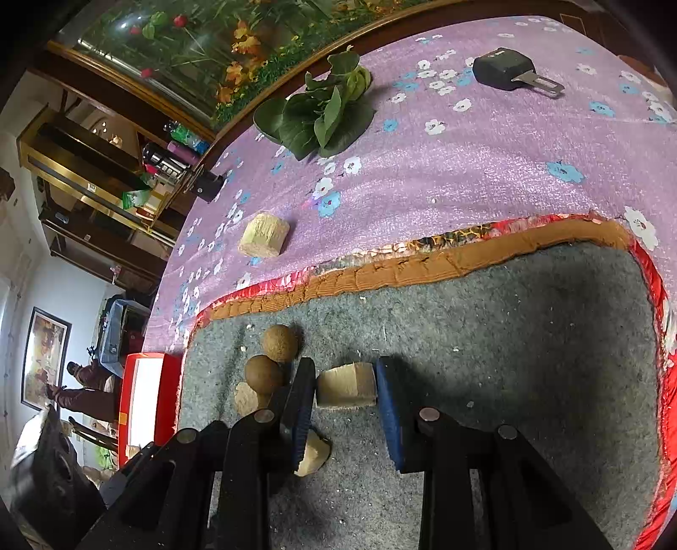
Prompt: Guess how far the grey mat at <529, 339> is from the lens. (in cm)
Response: Roughly 8.7 centimeters.

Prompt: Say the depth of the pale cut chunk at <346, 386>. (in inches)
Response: About 4.3 inches.

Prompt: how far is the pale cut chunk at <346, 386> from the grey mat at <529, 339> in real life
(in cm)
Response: Close to 8.2 centimeters.

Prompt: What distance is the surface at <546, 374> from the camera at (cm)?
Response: That's 7.8 centimeters.

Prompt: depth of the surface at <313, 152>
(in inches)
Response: Approximately 10.5 inches.

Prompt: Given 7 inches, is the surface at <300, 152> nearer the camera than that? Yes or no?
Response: No.

